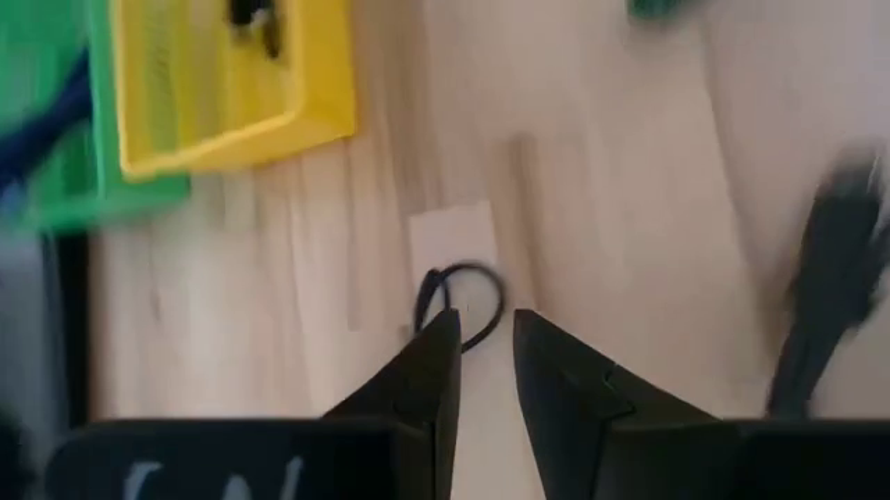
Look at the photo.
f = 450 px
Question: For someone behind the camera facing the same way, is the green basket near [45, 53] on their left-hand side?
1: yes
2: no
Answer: 1

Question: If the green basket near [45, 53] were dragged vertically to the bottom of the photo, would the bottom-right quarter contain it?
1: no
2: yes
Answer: 1

